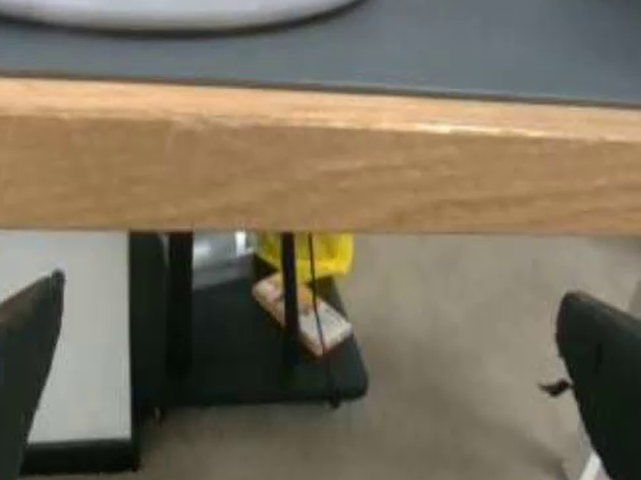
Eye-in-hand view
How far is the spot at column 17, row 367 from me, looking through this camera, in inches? 4.0 in
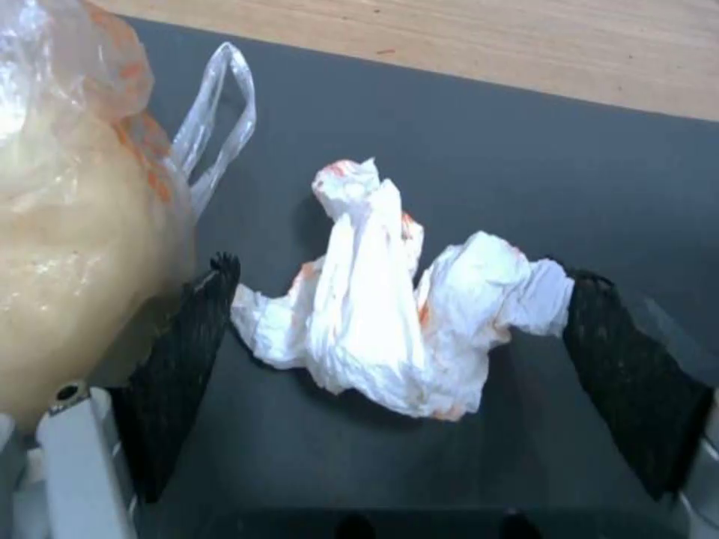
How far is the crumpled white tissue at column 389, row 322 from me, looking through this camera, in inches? 3.9 in
